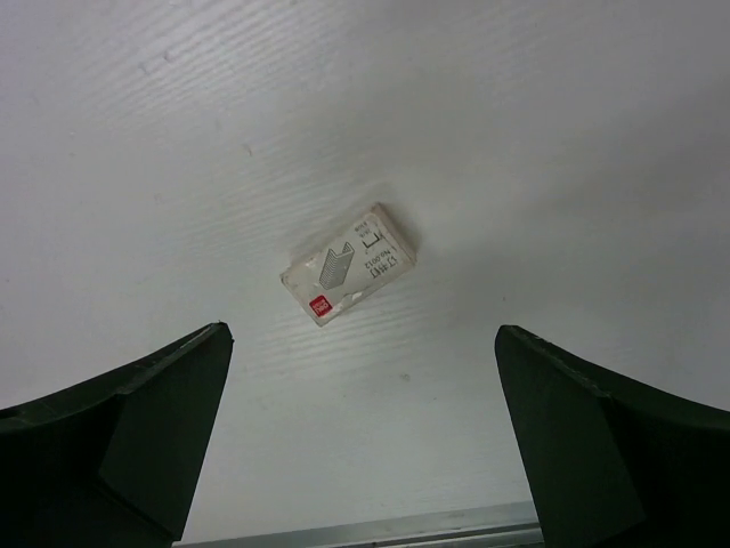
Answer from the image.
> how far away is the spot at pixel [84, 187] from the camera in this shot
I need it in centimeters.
approximately 21.6 cm
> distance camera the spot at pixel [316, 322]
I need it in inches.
approximately 8.0 in
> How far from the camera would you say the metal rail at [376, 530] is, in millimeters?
approximately 267 mm
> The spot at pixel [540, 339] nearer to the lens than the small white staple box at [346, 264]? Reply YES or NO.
YES
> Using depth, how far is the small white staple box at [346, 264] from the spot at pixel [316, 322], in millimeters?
approximately 32 mm
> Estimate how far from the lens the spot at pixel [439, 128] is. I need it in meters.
approximately 0.180 m
